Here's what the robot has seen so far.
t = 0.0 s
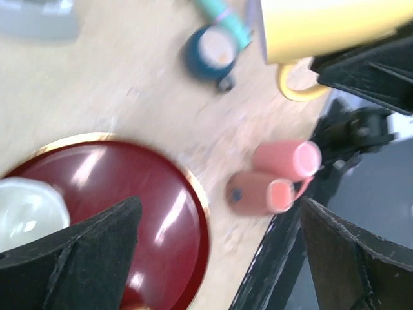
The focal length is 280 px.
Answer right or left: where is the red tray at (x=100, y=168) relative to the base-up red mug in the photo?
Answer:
Left.
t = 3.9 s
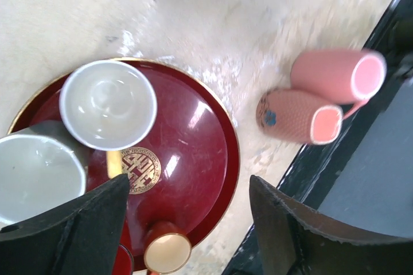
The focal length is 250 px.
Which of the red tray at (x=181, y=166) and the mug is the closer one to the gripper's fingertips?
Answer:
The red tray.
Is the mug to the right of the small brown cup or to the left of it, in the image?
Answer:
Right.
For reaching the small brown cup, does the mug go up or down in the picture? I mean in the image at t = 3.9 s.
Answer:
Down.
